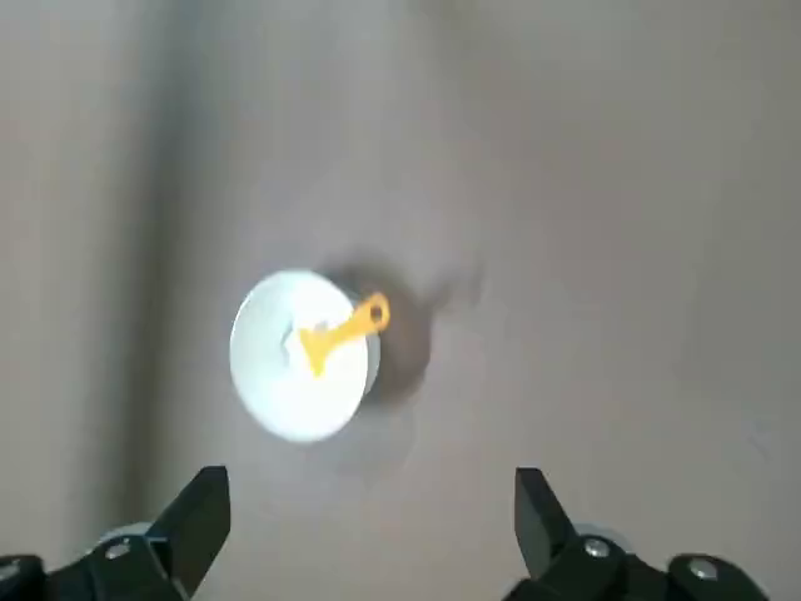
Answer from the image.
Prompt: To center the gripper on the round white bowl near (269, 383), go left or right?
Response: Left.

Prompt: From this vantage point, how far off is the round white bowl near (269, 383) (cm)? No need to be exact.
Response: 38 cm.

